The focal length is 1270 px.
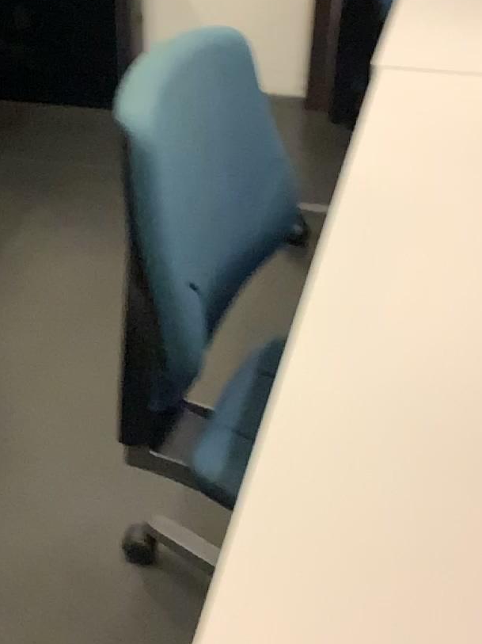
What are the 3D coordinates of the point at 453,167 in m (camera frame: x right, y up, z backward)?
(0.30, 0.22, -1.81)

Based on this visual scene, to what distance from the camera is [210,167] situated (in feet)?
5.24

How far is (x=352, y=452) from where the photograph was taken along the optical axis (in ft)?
4.09

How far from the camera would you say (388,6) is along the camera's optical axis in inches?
100

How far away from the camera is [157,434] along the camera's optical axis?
1719 millimetres

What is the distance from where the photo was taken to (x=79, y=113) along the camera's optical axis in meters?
3.89

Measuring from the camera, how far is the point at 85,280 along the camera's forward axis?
2.97m

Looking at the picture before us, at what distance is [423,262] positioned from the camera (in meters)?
1.58

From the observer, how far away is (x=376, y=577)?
3.59 ft

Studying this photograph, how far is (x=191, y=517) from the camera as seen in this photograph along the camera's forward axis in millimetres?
2200
